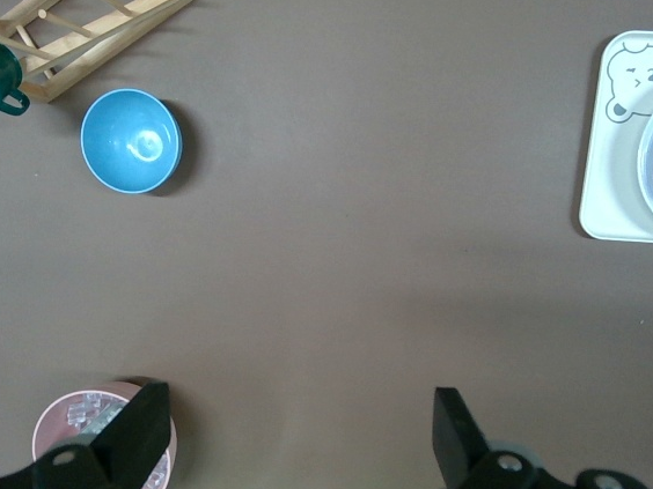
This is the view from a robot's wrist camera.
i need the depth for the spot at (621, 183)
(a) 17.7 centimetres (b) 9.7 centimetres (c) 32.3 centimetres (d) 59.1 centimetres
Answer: d
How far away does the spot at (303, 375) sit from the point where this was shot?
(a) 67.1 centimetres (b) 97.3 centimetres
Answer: a
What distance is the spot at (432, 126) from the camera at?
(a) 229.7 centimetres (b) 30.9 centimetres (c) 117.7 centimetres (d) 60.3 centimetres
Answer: d
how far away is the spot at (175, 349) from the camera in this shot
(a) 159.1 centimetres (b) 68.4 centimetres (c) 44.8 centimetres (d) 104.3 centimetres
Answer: b
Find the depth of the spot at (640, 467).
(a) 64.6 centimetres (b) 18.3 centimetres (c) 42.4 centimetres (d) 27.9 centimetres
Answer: a
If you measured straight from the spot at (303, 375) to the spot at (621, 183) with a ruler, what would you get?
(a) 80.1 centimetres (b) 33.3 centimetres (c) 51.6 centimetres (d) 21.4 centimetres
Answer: c
